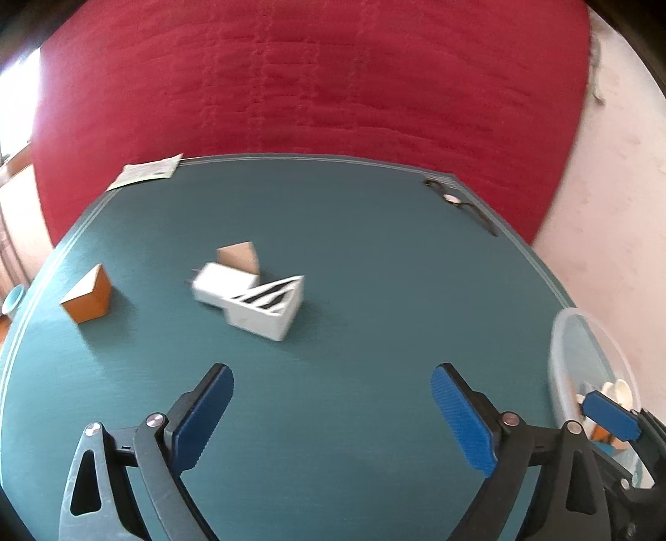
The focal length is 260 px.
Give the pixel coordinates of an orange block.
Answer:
(88, 298)

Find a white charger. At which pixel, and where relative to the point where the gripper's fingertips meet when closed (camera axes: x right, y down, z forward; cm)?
[221,285], offset (-8.3, -3.9, 4.6)

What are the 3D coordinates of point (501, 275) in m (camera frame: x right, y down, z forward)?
(0.218, -0.021, 0.281)

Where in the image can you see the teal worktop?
(375, 271)

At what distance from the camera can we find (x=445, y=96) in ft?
1.357

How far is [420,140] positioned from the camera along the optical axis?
0.495 metres

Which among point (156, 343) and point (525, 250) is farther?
point (525, 250)

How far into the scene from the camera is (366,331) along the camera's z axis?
0.637ft

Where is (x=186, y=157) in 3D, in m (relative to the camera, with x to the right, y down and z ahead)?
(-0.318, -0.289, 0.432)

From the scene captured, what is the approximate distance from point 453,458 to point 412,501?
40mm

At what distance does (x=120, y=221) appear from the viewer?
0.833ft

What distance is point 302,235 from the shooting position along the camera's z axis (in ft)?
0.889

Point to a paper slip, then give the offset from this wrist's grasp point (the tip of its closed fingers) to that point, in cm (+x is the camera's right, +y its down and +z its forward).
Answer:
[146,173], offset (-35.5, -25.9, 22.1)

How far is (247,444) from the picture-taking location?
0.124 m

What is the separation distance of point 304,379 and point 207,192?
30.5 cm

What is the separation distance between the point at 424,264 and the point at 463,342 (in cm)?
10.3

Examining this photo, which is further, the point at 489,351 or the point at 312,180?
the point at 312,180

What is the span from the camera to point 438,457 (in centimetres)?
12.9

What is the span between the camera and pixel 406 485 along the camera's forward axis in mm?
116

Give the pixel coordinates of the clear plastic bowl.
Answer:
(583, 362)

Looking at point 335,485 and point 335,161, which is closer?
point 335,485

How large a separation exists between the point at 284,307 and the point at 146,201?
0.316 m
